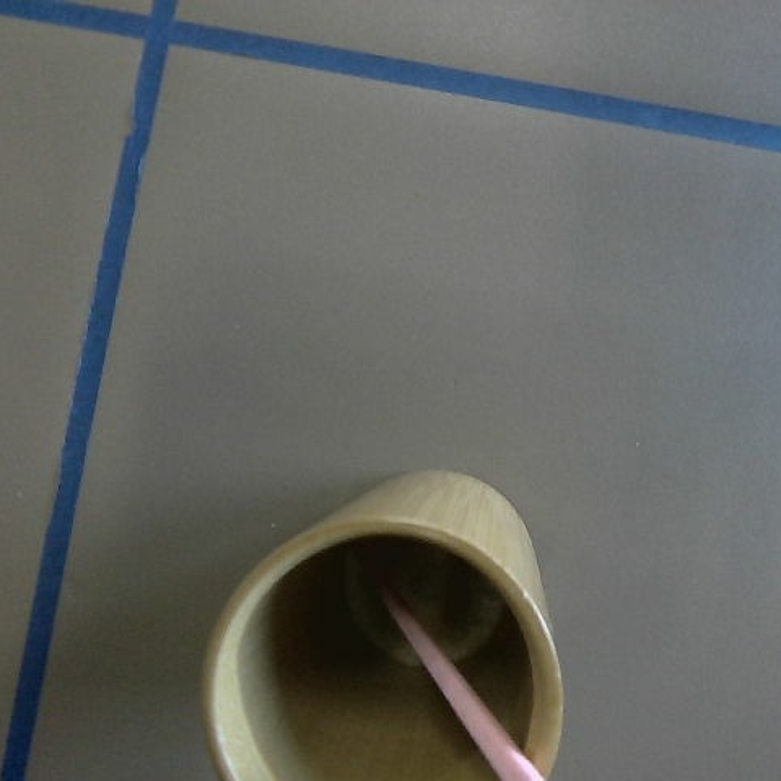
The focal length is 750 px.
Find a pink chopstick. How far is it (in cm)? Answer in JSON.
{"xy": [449, 682], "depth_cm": 19.9}
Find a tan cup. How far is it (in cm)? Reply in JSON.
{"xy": [319, 695], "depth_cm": 23.0}
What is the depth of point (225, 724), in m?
0.175
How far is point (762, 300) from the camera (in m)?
0.300
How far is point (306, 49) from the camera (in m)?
0.304
